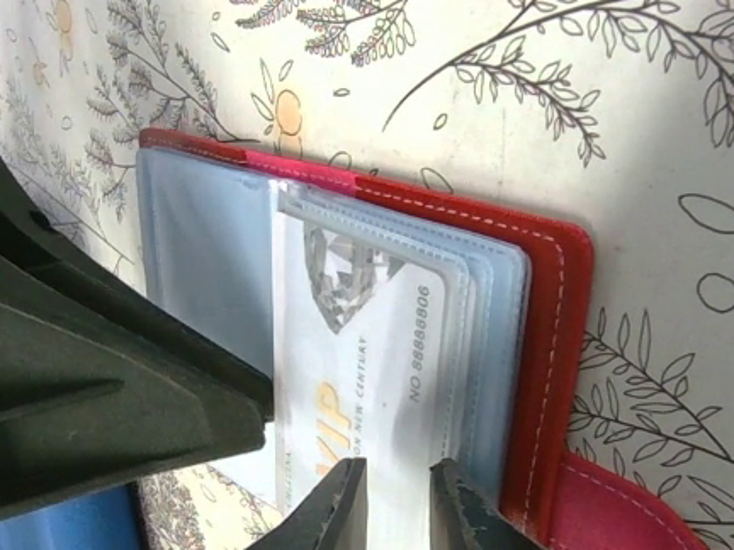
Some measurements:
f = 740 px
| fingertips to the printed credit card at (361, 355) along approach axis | 2.8 cm. |
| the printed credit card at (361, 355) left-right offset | Left: 0.8 cm. |
